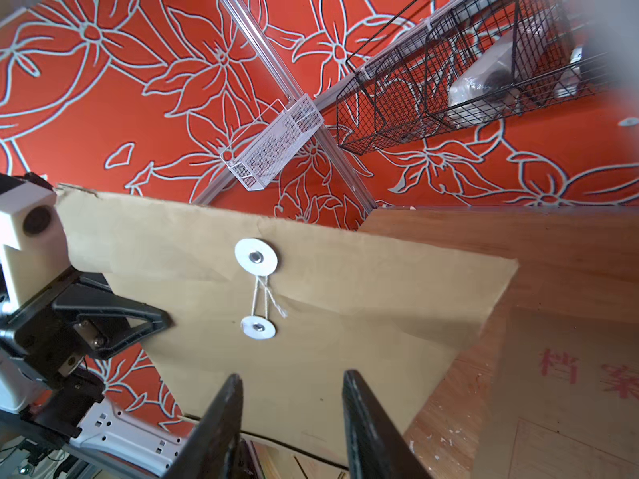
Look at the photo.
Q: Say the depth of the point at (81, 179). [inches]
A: 22.5
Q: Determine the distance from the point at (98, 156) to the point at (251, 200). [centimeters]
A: 38.9
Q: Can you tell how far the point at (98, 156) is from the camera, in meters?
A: 0.583
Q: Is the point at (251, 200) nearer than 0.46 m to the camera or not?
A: no
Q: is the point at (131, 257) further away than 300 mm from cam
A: no
